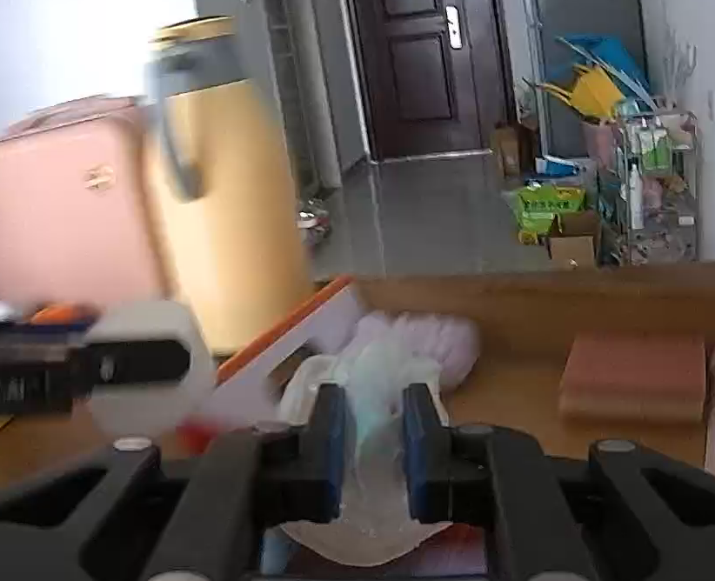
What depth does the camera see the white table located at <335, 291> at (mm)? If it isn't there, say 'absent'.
absent
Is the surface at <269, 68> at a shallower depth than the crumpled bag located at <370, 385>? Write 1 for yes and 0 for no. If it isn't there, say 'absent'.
0
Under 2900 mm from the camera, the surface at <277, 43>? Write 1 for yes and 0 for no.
0
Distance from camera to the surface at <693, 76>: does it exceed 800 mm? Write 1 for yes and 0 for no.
1
